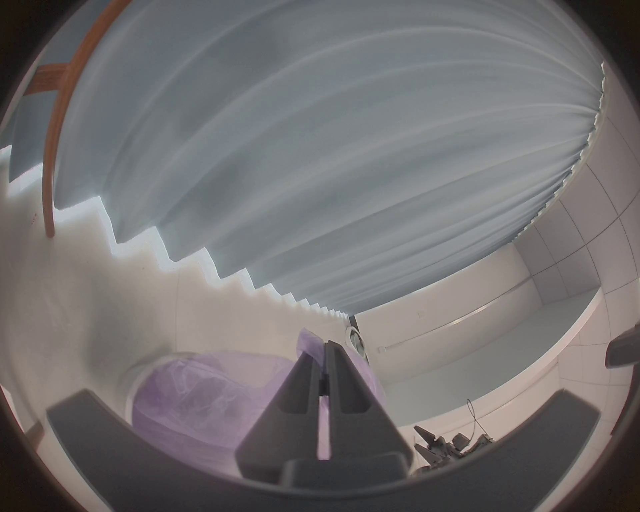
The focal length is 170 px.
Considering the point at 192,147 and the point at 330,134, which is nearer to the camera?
the point at 192,147

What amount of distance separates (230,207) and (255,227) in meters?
0.18

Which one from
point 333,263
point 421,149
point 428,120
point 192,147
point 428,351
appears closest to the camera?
point 192,147

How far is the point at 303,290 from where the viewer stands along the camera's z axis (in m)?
1.02

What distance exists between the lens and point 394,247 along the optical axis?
0.78 metres

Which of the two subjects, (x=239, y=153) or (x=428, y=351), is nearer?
(x=239, y=153)

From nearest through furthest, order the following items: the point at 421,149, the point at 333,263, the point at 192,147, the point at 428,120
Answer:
the point at 192,147 → the point at 428,120 → the point at 421,149 → the point at 333,263

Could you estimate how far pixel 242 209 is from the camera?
334 millimetres

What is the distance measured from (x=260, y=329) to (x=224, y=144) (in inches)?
28.13

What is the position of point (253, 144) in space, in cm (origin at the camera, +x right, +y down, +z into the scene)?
(-13.1, -21.9, 28.8)

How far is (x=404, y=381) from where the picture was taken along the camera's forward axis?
1754 millimetres

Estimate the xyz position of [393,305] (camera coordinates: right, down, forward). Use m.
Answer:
(0.978, 0.644, 2.144)

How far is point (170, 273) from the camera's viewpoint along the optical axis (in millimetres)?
435

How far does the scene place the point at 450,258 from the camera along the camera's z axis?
122.9 cm

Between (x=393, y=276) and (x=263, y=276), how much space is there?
887 mm

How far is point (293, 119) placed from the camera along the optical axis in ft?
0.88

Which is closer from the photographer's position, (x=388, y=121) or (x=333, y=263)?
(x=388, y=121)

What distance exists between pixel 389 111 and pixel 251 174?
291 millimetres

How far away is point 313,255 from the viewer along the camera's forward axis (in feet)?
2.25

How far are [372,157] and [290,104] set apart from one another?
253mm

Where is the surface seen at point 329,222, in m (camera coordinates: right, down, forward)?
(0.027, -0.096, 0.481)

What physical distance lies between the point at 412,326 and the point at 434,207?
1943mm

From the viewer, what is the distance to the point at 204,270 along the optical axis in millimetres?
568
